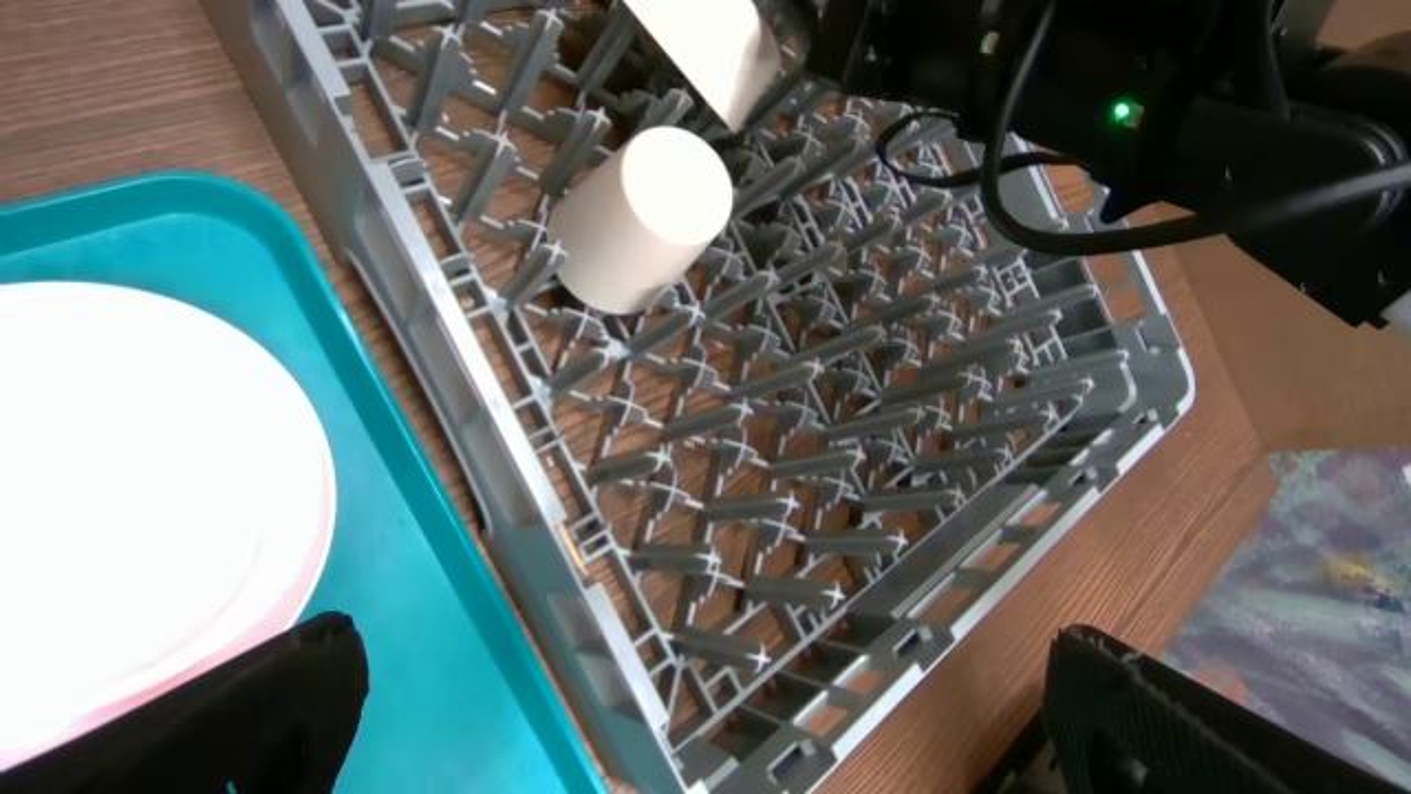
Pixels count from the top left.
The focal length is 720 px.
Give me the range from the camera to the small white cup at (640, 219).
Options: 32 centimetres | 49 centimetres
32 centimetres
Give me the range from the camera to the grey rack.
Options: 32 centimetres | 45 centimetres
45 centimetres
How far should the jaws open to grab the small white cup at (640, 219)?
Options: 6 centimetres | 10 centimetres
6 centimetres
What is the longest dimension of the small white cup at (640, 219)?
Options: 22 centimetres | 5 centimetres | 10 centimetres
10 centimetres
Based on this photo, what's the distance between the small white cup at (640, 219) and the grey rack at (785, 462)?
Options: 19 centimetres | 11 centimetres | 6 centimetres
19 centimetres
